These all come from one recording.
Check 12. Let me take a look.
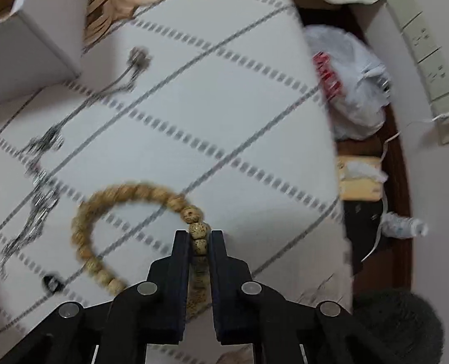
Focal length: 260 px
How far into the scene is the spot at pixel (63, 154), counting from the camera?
12.7 centimetres
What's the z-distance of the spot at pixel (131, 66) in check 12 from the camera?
13.4 centimetres
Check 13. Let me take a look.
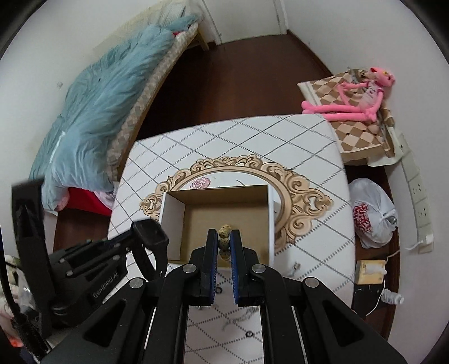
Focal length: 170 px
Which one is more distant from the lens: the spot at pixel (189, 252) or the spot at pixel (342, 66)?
the spot at pixel (342, 66)
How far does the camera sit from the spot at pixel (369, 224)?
41.6 centimetres
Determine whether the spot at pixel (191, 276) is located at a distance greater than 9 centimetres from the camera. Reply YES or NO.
NO
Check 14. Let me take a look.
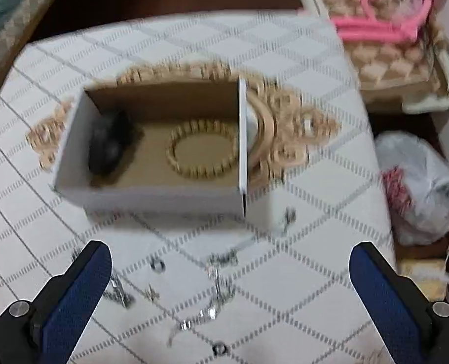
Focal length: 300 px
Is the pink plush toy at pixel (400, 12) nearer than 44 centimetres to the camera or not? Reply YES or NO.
NO
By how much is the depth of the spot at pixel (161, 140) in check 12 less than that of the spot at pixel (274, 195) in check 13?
17.1 centimetres
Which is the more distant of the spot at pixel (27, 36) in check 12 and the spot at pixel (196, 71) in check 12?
the spot at pixel (196, 71) in check 12
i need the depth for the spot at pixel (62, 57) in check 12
11.0 centimetres
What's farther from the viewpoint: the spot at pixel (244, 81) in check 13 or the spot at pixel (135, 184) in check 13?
the spot at pixel (244, 81) in check 13
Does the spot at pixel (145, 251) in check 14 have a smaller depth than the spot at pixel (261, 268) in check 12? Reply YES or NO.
NO
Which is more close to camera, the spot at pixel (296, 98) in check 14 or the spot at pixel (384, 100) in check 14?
the spot at pixel (296, 98) in check 14
